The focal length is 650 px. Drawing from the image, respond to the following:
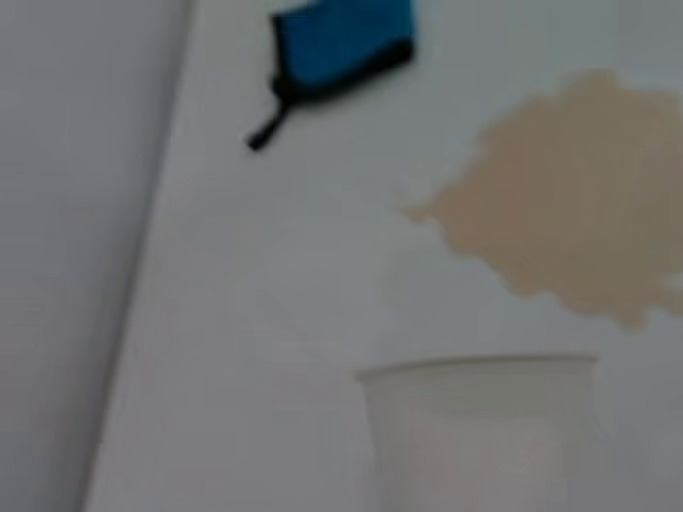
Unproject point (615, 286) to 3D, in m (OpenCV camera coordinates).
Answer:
(0.124, 0.012, 0.290)

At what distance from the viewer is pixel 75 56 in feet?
1.48

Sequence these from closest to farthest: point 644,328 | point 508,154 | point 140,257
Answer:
1. point 644,328
2. point 508,154
3. point 140,257

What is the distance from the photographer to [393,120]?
0.40m

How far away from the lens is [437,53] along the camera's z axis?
0.41 m

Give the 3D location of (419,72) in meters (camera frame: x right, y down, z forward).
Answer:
(0.054, -0.118, 0.413)

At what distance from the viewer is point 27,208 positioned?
0.39m

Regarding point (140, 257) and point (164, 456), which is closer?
point (164, 456)

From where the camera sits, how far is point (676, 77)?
32.5 cm

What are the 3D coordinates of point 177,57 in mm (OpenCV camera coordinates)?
(-135, -174, 563)

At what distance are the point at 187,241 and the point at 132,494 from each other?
0.16 meters

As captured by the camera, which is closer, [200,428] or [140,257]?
[200,428]

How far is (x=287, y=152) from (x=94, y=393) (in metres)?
0.20

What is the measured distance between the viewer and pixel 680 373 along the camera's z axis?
0.26 metres

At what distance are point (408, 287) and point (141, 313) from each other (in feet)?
0.63

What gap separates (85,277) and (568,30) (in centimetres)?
32.9

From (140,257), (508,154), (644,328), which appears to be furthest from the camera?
(140,257)

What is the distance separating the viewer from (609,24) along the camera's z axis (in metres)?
0.36

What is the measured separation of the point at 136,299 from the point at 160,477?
13.1 cm

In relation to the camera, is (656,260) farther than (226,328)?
No

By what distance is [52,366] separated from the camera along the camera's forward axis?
1.269 feet

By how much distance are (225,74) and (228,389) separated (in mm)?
273

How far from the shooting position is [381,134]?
402mm
